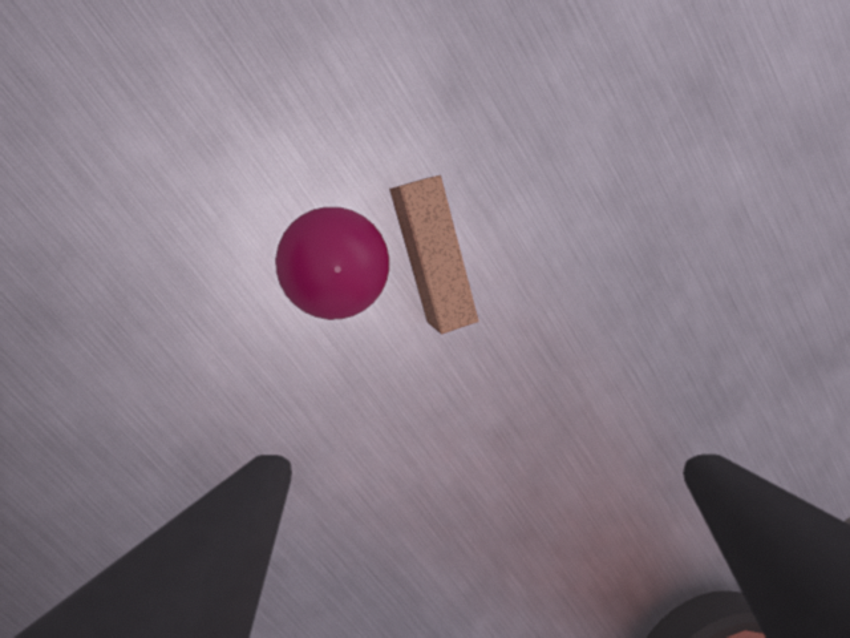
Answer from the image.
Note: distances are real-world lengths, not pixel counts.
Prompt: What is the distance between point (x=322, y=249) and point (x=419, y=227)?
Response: 37 millimeters

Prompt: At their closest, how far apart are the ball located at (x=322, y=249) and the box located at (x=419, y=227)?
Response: 10 millimeters

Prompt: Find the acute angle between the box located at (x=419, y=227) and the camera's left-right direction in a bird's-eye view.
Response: 74°

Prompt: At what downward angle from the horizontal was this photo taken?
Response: 73°

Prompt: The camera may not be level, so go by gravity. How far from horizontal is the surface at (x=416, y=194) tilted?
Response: 0°

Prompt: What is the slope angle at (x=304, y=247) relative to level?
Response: 38°

